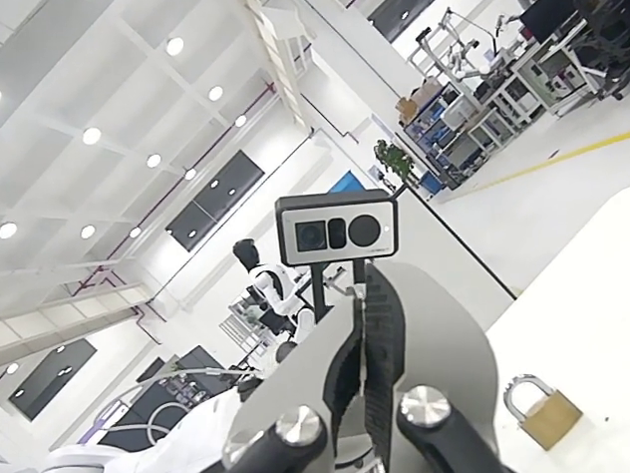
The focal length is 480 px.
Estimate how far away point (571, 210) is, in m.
3.01
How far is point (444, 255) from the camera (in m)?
2.19
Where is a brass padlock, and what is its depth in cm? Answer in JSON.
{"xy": [554, 416], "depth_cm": 38.7}
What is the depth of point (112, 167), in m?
5.62
